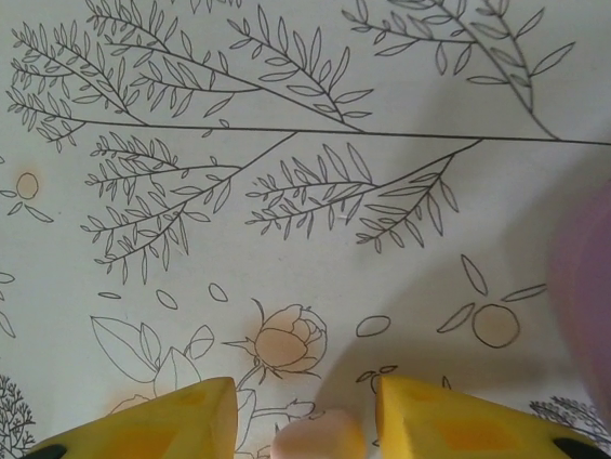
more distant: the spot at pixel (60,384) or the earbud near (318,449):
The spot at pixel (60,384)
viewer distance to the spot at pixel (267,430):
10.5 centimetres
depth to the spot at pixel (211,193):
10.6 centimetres
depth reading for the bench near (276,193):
10.1 centimetres
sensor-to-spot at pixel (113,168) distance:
11.5 centimetres
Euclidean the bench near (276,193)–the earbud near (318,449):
5.8 centimetres
